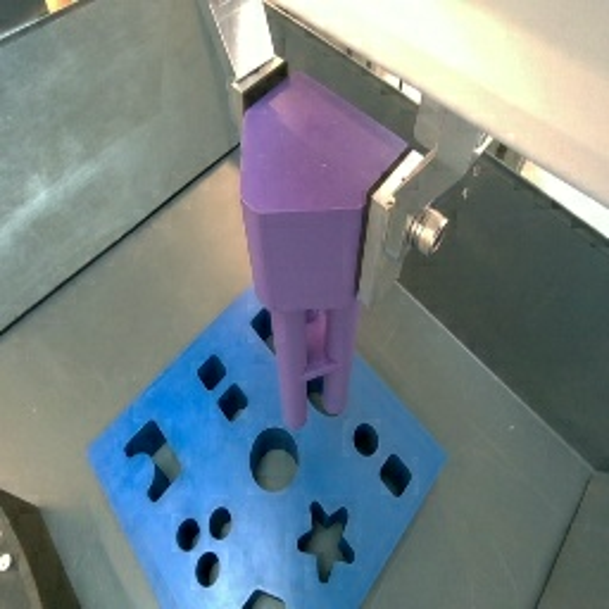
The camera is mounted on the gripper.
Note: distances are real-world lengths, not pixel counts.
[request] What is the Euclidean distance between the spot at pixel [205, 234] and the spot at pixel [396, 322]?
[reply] approx. 0.261 m
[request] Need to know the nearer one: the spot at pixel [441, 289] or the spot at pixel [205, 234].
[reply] the spot at pixel [441, 289]
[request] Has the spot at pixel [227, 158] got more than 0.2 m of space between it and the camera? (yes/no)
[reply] yes
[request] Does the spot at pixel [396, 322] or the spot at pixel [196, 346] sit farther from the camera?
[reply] the spot at pixel [396, 322]
